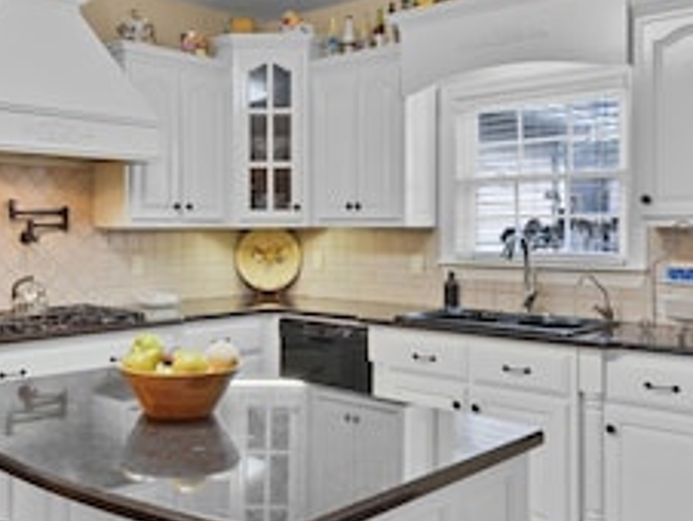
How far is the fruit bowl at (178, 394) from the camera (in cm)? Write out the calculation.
Endpoints: (122, 377), (233, 378)
Actual span ≈ 23.8 cm
Span in pixels = √((233 − 122)² + (378 − 377)²) = 111 px
Focal length ≈ 830 px
Distance from the camera = focal length × actual span ÷ span in pixels = 830 × 23.8 ÷ 111 = 178.0 cm
